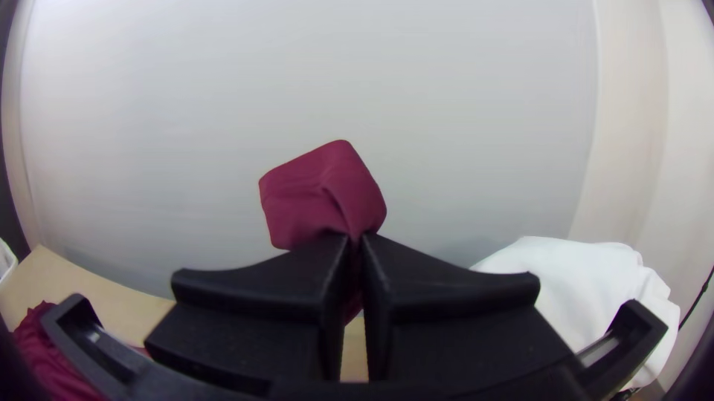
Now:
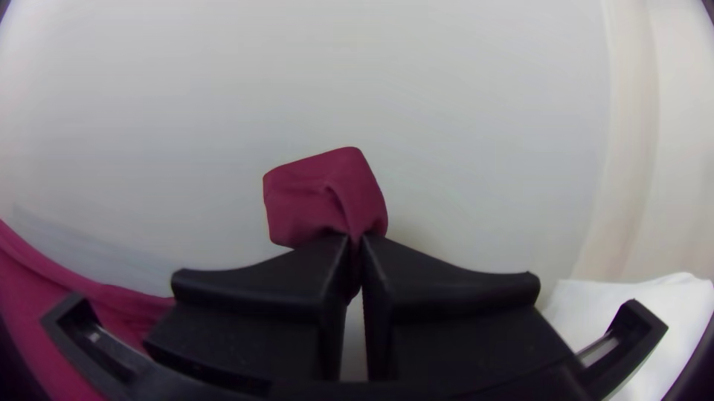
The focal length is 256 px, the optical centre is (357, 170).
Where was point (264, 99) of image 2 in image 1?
[325, 116]
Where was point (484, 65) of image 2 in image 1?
[467, 83]
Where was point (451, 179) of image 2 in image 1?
[444, 160]
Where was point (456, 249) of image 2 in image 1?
[451, 209]
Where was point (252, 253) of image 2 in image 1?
hidden
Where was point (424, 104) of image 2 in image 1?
[423, 113]
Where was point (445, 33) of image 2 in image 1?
[437, 64]
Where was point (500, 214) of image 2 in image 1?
[485, 186]
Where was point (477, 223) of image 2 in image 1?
[466, 192]
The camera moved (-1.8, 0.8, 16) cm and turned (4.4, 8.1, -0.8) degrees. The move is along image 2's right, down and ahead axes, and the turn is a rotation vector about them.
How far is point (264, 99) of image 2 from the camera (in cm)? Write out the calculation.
Match in image 1: (325, 116)
Lens distortion: too large to triangulate
Estimated depth ≈ 20.6 cm
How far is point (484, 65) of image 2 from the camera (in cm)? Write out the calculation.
Match in image 1: (467, 83)
Lens distortion: too large to triangulate
Estimated depth ≈ 24.9 cm
